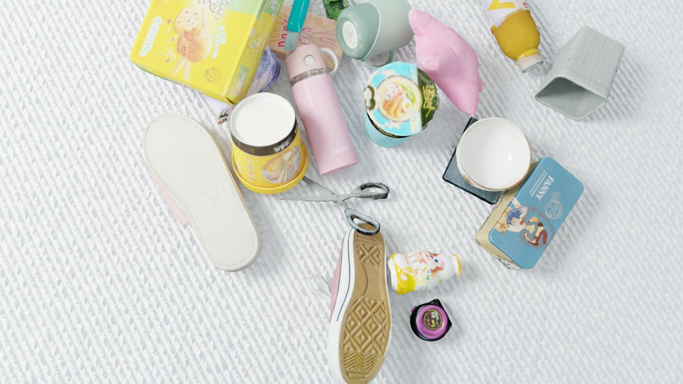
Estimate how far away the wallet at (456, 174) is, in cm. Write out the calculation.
Edges: (477, 119), (445, 181)
Actual size parallel to the image plane: about 11.5 cm
Size in pixels = sqrt((477 - 445)^2 + (181 - 119)^2) = 70 px
Focal length: about 490 px
Depth = focal length * actual size / size in pixels = 490 * 11.5 / 70 = 80.5 cm
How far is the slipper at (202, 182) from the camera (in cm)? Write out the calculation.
Edges: (161, 114), (240, 270)
Actual size parallel to the image plane: about 26.7 cm
Size in pixels = sqrt((240 - 161)^2 + (270 - 114)^2) = 175 px
Depth = focal length * actual size / size in pixels = 490 * 26.7 / 175 = 74.8 cm
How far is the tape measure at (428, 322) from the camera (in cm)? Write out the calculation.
Edges: (422, 303), (437, 340)
Actual size parallel to the image plane: about 6.0 cm
Size in pixels = sqrt((437 - 422)^2 + (340 - 303)^2) = 40 px
Depth = focal length * actual size / size in pixels = 490 * 6.0 / 40 = 73.5 cm
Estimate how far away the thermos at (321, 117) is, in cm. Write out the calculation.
Edges: (307, 44), (338, 170)
Actual size parallel to the image plane: about 20.4 cm
Size in pixels = sqrt((338 - 307)^2 + (170 - 44)^2) = 130 px
Depth = focal length * actual size / size in pixels = 490 * 20.4 / 130 = 76.9 cm
